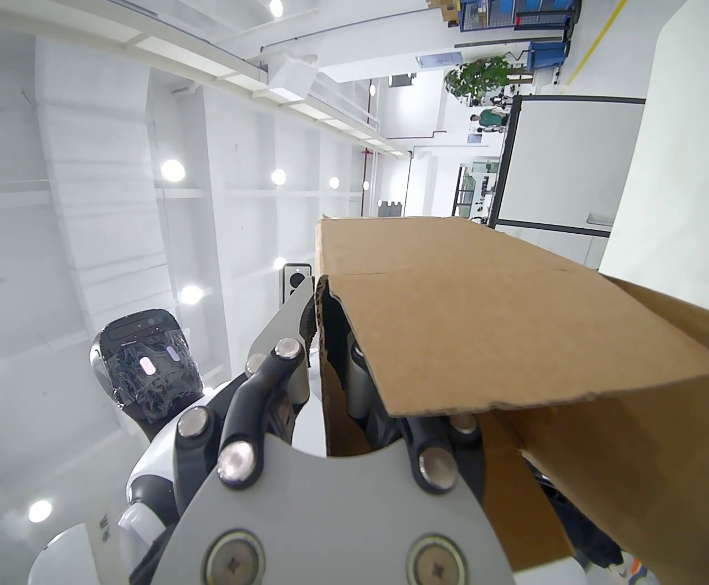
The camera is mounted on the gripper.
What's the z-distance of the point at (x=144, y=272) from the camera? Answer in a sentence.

The camera is separated from the point at (x=144, y=272) by 3.34 meters.

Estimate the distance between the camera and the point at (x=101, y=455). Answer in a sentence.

The point at (x=101, y=455) is at a depth of 3.22 meters.

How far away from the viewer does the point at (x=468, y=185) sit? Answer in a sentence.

The distance from the camera to the point at (x=468, y=185) is 6.23 meters.

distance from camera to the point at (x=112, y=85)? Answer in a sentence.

The camera sees the point at (x=112, y=85) at a depth of 2.74 meters.

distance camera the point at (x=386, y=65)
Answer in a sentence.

Along the camera's viewing axis, the point at (x=386, y=65) is 4.51 meters out.

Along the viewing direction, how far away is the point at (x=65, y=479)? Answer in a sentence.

The camera is separated from the point at (x=65, y=479) by 2.87 meters.

